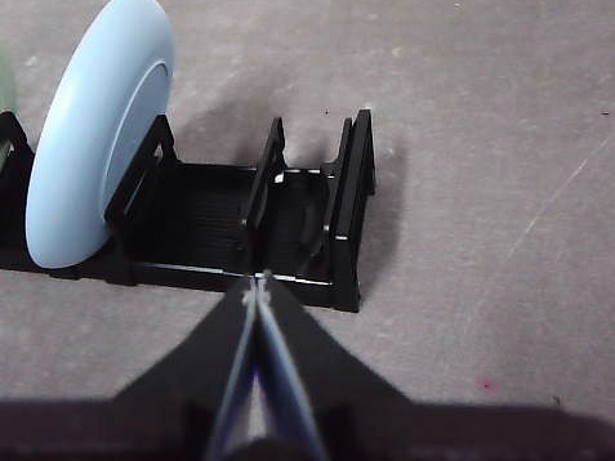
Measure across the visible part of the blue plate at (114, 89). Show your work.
True size ≈ 18.4 cm
Edge pixels: (38, 263), (155, 1)
Size in the image = √((155 − 38)² + (263 − 1)²) = 287 px
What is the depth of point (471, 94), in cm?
52.2
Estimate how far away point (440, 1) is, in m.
0.635
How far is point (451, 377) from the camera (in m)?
0.351
